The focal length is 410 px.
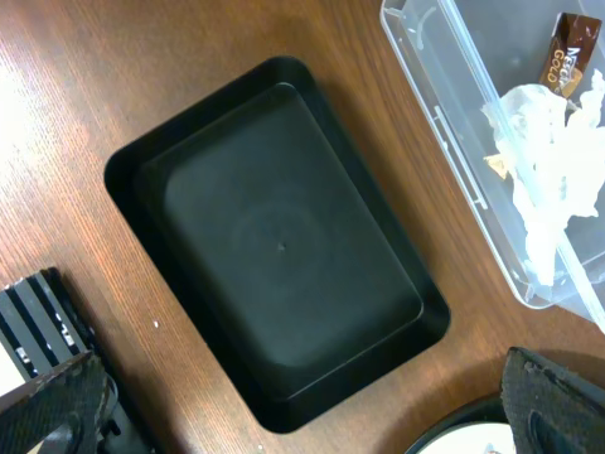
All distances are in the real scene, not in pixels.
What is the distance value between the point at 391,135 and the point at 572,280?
186 mm

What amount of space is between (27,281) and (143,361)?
0.387ft

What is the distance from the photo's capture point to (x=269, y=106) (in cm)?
36.2

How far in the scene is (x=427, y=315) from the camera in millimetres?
375

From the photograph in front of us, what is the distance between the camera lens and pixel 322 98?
0.340m

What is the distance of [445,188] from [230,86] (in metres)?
0.211

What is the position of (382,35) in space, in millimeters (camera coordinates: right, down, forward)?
(72, -172, 366)

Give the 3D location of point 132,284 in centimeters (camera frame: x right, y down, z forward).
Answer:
(-15.1, 5.1, 36.7)

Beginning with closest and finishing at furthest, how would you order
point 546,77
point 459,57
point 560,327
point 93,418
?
point 93,418
point 459,57
point 546,77
point 560,327

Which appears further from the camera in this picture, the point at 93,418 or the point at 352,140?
the point at 352,140

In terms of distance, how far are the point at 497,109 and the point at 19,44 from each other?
389 mm

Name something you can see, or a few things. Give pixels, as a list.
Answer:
- clear tub (456, 76)

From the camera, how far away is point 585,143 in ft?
1.113

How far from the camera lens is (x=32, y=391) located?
0.240 ft

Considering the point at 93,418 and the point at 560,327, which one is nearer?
the point at 93,418

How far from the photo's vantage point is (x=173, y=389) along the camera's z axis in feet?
1.226

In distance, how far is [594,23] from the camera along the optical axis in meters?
0.345

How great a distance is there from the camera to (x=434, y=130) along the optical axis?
371 millimetres
